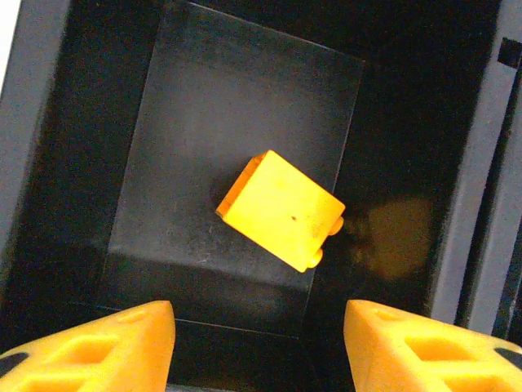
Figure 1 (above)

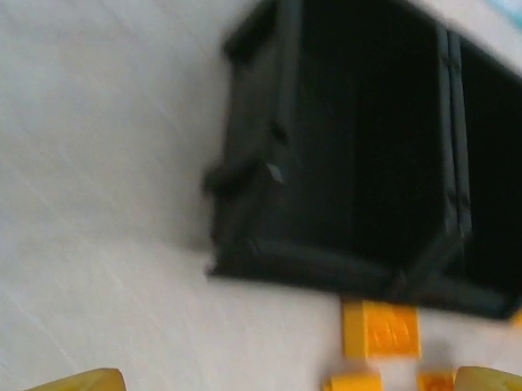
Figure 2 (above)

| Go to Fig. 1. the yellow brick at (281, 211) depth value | 4.8 in |
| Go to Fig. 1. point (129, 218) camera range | 5.6 in |
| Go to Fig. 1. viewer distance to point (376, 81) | 5.6 in |
